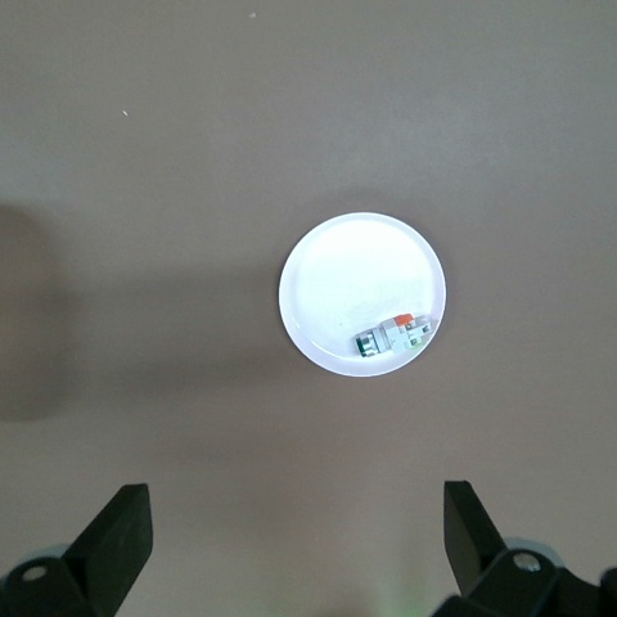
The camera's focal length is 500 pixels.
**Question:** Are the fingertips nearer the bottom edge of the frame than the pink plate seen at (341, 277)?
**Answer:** yes

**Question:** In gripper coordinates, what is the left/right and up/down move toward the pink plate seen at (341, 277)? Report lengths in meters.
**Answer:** right: 0.026, up: 0.051

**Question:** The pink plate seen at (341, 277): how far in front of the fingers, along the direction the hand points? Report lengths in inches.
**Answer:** 16.0

